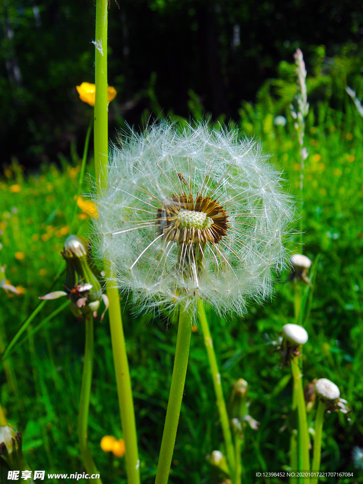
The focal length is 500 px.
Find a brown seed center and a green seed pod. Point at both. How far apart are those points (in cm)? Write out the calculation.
Brown seed center: at (192, 220), depth ≈ 12.1 cm
Green seed pod: at (80, 278), depth ≈ 12.7 cm
Offset in the image plane ≈ 3.2 cm
Depth offset = 12.7 − 12.1 = 0.6 cm
Distance = √(offset in the image plane² + depth offset²) = √(3.2² + 0.6²) = 3.3 cm
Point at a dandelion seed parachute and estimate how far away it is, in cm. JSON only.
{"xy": [193, 218], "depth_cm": 12.1}
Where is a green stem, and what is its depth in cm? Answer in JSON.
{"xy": [218, 390], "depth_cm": 14.8}
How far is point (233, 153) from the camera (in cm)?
13.8
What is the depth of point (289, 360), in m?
0.138
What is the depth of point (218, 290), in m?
0.123
